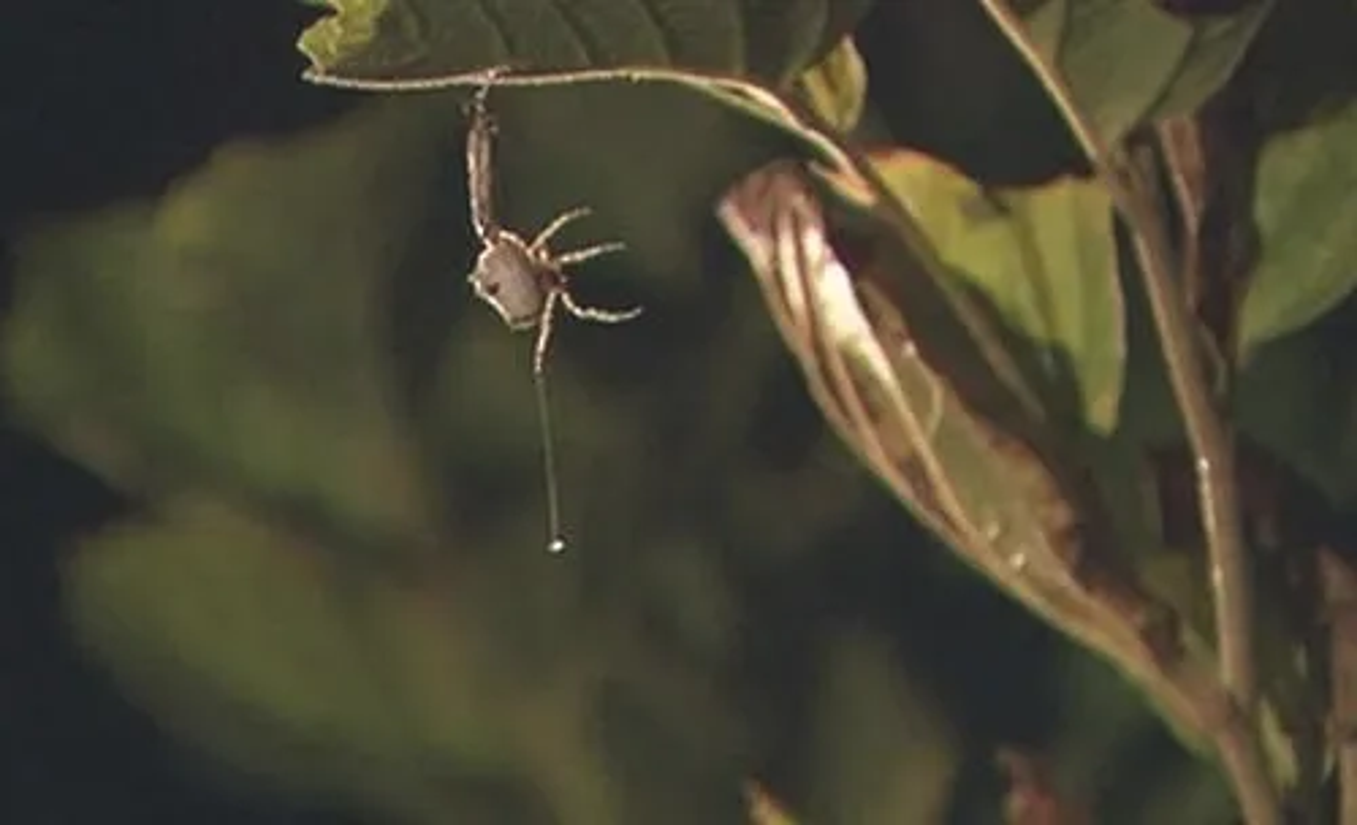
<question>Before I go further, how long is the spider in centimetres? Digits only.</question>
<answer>2.8</answer>
